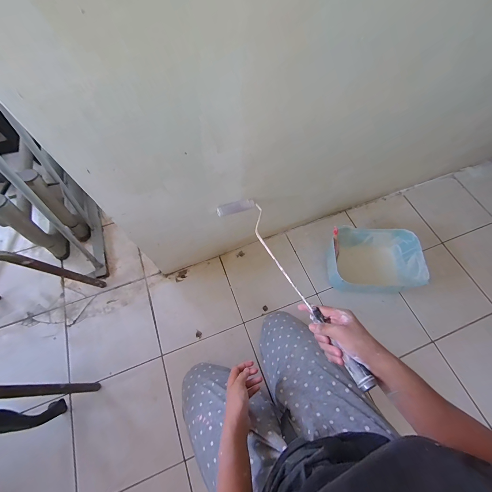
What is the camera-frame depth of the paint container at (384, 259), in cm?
88.4
